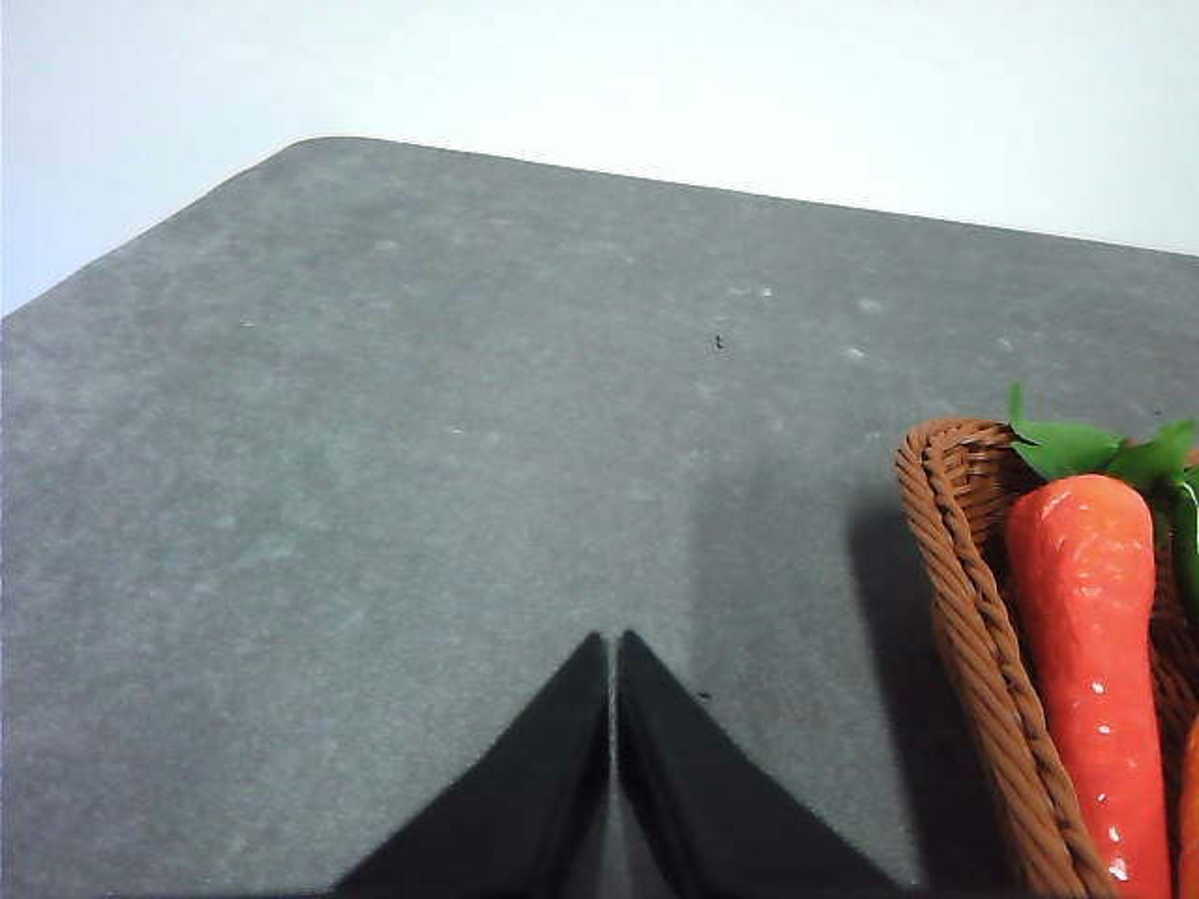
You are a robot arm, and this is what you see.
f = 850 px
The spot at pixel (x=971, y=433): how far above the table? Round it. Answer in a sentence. The spot at pixel (x=971, y=433) is 7 cm above the table.
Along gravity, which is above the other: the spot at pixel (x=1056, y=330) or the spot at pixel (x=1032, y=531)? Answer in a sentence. Of the spot at pixel (x=1056, y=330) and the spot at pixel (x=1032, y=531), the spot at pixel (x=1032, y=531) is higher.
